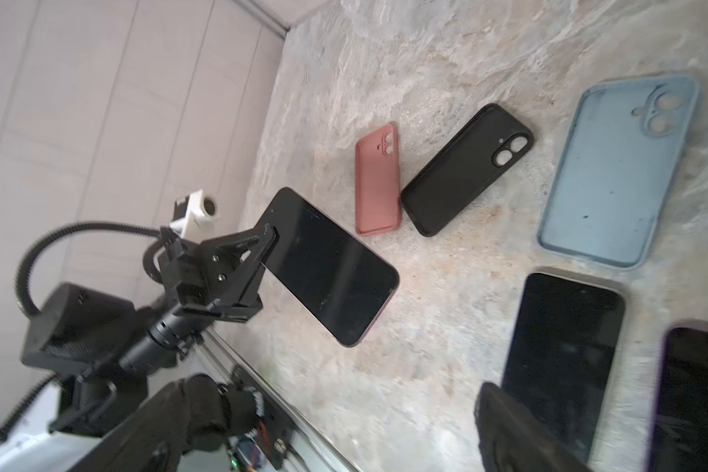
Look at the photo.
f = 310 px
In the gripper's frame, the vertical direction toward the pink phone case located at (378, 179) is down.
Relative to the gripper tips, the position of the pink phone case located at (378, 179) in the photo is higher.
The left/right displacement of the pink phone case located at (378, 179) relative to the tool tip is 85mm to the right.
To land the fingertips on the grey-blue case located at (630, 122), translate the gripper 266mm to the right, 43mm up and 208mm forward.
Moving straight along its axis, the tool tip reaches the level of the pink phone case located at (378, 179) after 372mm.
